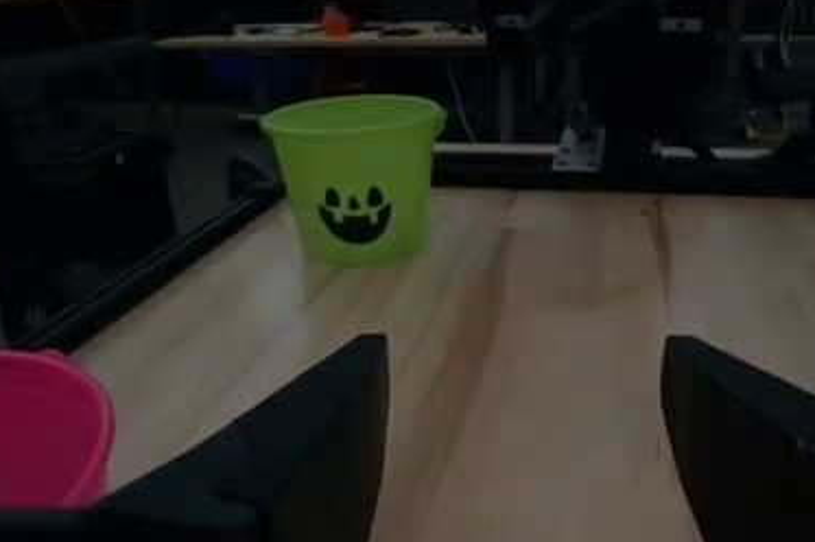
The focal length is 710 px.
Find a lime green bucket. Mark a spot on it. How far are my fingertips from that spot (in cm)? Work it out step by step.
Where the fingertips would meet: at (535, 372), depth: about 11.0 cm
Lime green bucket: at (350, 140), depth: about 54.2 cm
Forward = object depth - fingertip depth = 54.2 - 11.0 = 43.2 cm
Right of the fingertips: about -10.1 cm
Down from the fingertips: about -10.1 cm
Total distance = sqrt(forward^2 + right^2 + down^2) = sqrt(43.2^2 + (-10.1)^2 + (-10.1)^2) = 45.5 cm
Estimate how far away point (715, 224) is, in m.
0.648
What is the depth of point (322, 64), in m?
3.311
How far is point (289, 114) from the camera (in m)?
0.625
